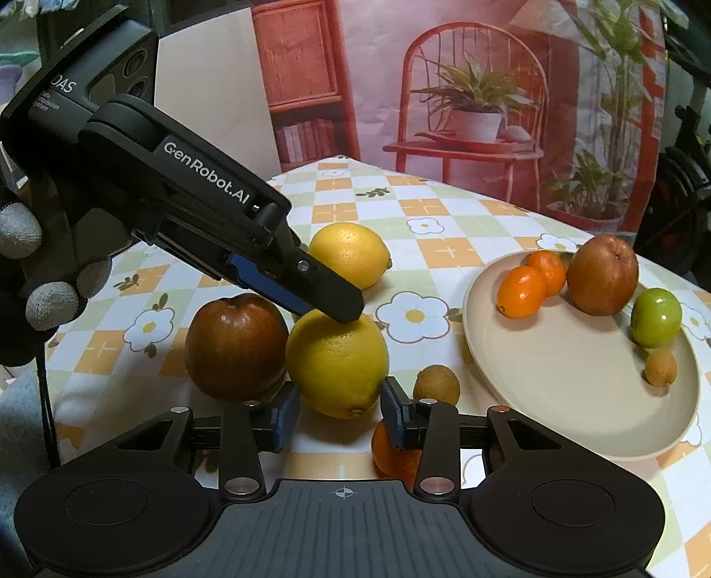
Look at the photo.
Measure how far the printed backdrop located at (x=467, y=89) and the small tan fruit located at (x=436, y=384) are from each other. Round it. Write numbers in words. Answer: Eighty-one centimetres.
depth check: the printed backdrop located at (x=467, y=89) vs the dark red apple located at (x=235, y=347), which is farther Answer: The printed backdrop.
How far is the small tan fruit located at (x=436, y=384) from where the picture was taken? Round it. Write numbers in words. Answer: Seventeen centimetres.
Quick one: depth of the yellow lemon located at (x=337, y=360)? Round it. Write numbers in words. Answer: Fourteen centimetres.
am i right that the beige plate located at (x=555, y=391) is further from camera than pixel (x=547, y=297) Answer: No.
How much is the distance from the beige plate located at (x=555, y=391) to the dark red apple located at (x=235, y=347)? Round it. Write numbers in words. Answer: Nineteen centimetres.
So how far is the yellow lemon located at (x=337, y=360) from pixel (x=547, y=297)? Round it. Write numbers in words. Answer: Nineteen centimetres.
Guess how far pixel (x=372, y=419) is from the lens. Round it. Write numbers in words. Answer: Eighteen centimetres.
